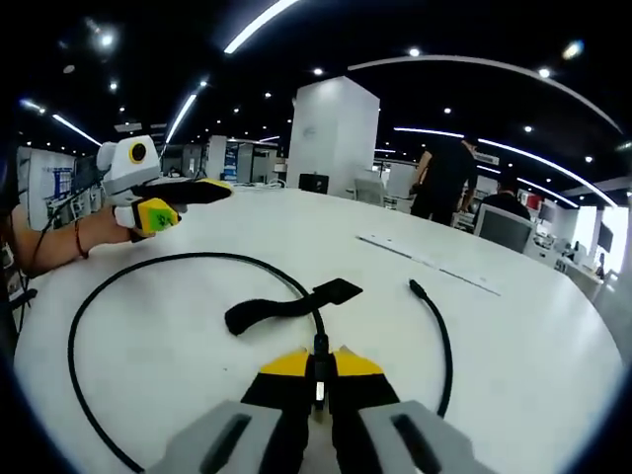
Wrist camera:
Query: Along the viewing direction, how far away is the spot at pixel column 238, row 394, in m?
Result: 0.090 meters
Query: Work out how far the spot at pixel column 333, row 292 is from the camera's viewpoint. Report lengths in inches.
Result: 8.2 inches
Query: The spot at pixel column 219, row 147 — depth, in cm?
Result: 520.8 centimeters
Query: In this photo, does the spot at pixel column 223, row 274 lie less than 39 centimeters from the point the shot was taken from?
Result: yes
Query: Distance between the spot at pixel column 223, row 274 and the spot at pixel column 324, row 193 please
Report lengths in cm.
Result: 262.2 centimeters
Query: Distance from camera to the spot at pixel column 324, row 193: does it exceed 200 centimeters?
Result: yes
